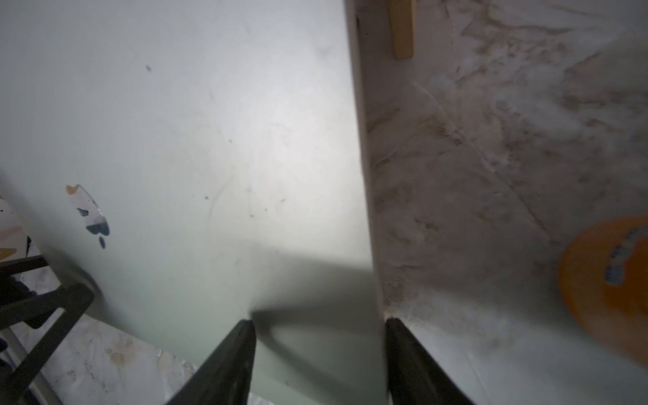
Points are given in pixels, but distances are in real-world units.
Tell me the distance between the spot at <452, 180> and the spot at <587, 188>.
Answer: 6.8 cm
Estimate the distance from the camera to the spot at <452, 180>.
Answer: 15.8 cm
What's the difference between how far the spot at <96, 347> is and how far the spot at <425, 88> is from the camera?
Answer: 12.7 cm
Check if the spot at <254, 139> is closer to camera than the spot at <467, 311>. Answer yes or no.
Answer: Yes
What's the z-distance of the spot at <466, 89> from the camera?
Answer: 16.3 cm
